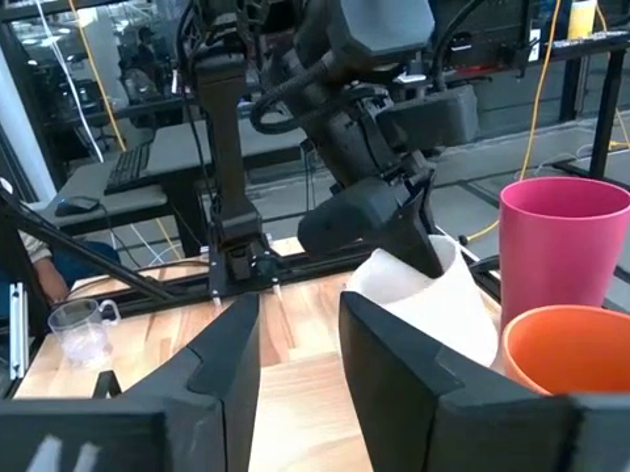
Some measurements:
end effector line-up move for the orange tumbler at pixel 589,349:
165 mm to the right / 82 mm down.
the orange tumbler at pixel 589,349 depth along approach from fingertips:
96 mm.
